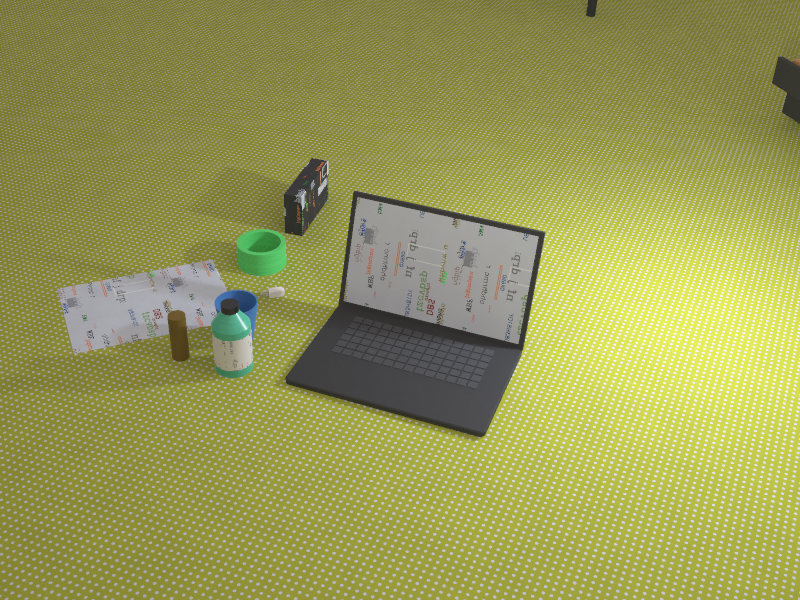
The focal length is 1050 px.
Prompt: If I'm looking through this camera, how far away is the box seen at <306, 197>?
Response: Around 2.13 metres

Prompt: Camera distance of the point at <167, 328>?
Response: Around 1.88 metres

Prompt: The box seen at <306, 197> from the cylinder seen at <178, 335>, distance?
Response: Around 0.48 metres

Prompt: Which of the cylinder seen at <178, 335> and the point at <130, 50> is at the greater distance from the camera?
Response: The point at <130, 50>

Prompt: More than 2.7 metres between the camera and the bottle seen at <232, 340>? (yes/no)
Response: No

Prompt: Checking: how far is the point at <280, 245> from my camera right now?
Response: Around 2.03 metres

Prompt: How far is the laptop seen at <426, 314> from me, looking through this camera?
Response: Around 1.88 metres

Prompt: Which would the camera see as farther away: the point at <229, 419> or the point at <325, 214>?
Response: The point at <325, 214>

